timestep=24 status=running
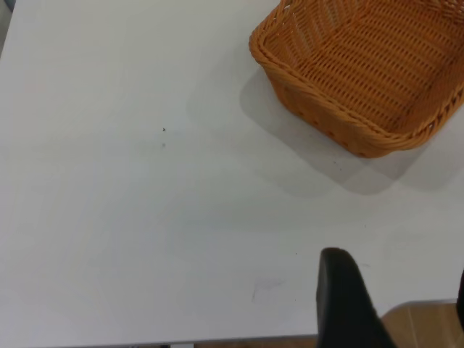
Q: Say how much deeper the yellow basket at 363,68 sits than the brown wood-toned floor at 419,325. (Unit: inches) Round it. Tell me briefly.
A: Approximately 5 inches.
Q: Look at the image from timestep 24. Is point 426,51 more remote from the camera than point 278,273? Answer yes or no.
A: Yes
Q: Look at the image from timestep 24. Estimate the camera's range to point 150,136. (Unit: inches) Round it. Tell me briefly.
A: I'd say 20 inches.
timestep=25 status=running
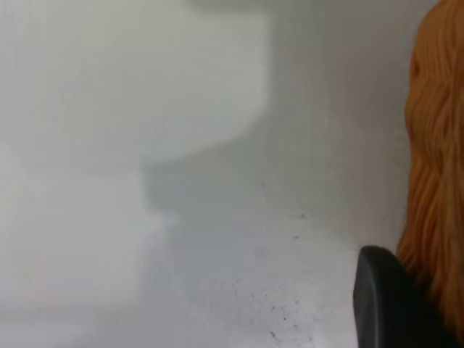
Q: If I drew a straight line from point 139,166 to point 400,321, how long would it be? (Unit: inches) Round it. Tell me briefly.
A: I'd say 5 inches.
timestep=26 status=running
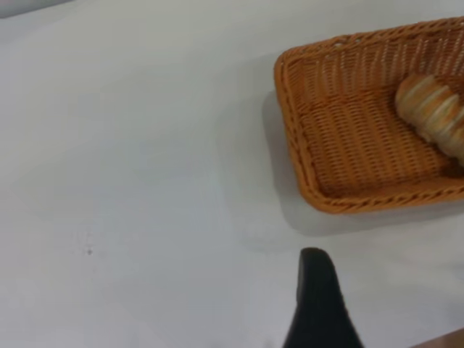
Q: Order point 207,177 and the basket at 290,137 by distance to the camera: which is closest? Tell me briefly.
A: The basket at 290,137 is closest.
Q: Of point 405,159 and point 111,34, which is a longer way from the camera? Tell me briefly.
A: My answer is point 111,34.
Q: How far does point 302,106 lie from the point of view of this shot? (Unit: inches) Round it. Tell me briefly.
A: Approximately 22 inches.
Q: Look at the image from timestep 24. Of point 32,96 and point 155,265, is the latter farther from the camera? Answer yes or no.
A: No
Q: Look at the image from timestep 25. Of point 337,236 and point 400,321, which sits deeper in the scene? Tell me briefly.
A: I think point 337,236.
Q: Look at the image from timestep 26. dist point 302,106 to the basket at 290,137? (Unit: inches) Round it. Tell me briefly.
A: They're about 5 inches apart.
